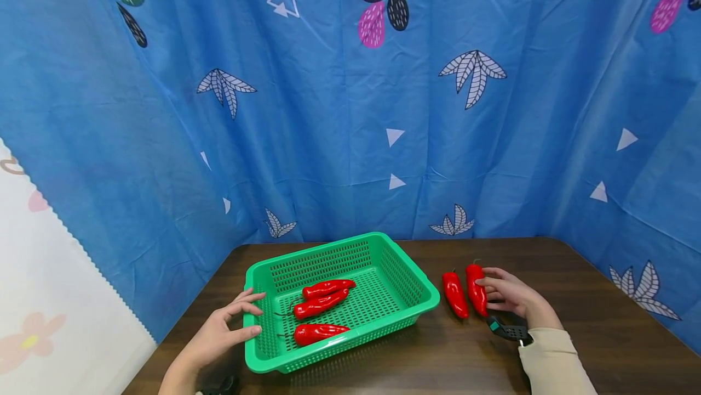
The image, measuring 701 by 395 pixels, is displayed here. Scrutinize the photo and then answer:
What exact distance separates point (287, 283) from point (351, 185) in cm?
31.8

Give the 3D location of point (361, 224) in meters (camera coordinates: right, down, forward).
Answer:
(0.031, 0.091, 0.776)

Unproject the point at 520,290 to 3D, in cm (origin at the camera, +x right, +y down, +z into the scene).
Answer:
(31.7, 19.4, 47.2)

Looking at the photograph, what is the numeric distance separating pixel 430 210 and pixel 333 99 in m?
0.421

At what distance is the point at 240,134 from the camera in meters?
0.664

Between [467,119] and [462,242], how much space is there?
42.1 cm

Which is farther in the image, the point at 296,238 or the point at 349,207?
the point at 296,238

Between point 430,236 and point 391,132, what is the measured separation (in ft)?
1.210

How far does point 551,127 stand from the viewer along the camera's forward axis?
619 millimetres

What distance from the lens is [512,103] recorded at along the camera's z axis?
1.942 feet

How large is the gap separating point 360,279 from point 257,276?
0.819 feet

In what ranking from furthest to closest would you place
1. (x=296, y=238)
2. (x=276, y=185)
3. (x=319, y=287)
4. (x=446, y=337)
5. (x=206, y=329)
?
(x=296, y=238) → (x=276, y=185) → (x=319, y=287) → (x=446, y=337) → (x=206, y=329)

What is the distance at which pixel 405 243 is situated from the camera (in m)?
0.846

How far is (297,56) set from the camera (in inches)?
21.17

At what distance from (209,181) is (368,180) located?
0.397 m

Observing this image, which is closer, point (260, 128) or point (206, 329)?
point (206, 329)

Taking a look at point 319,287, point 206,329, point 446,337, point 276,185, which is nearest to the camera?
point 206,329

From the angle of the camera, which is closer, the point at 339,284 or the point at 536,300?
the point at 536,300

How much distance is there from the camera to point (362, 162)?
2.221ft

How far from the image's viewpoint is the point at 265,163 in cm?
69.4

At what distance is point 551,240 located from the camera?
0.740 m

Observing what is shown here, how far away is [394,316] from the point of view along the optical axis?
439mm

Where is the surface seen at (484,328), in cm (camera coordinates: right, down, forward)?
(26.4, 28.8, 49.9)
